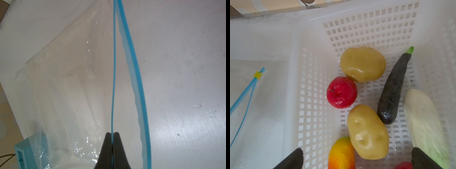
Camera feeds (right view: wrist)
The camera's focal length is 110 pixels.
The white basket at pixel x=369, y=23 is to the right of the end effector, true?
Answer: Yes.
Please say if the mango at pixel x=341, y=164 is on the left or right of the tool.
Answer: Left.
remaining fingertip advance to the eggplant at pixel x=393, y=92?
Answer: 11.7 cm.
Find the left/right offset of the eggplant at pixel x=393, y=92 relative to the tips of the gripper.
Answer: 6.8 cm to the right.
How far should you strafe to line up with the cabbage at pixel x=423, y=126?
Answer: 10.6 cm to the right.
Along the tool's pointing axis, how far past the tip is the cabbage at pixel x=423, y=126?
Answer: 6.8 cm.
